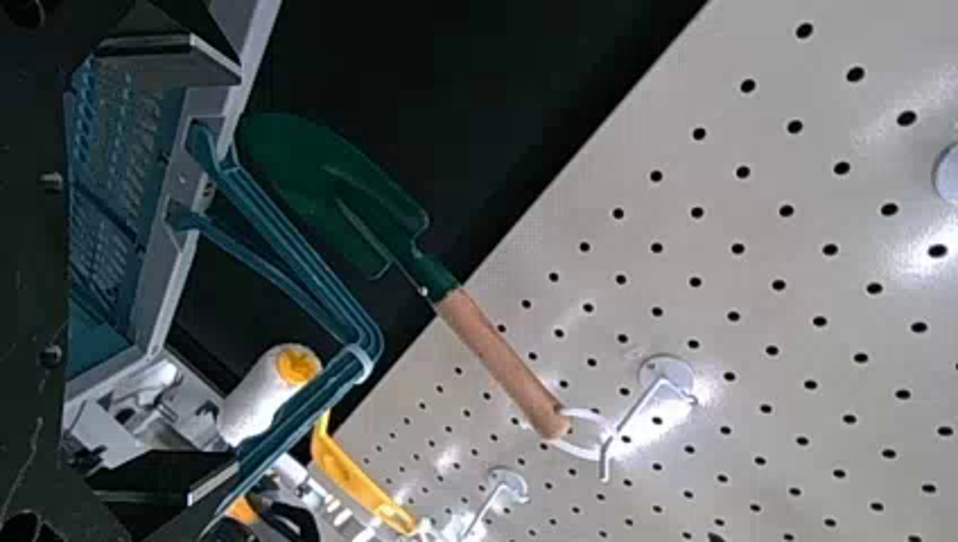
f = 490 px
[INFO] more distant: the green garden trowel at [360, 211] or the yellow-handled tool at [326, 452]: yellow-handled tool
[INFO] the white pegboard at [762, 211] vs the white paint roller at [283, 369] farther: white paint roller
